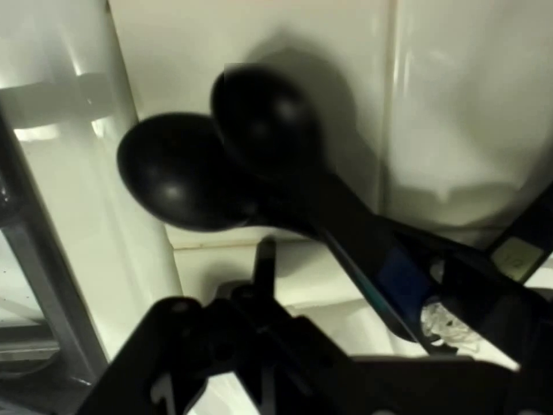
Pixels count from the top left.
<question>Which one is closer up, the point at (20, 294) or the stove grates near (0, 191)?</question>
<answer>The stove grates near (0, 191), by the look of it.</answer>
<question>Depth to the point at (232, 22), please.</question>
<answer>Approximately 4.9 in.</answer>
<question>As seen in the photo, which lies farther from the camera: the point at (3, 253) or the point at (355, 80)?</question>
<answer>The point at (3, 253), by depth.</answer>
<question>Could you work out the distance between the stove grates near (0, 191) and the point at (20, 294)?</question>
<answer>About 4.0 in.</answer>
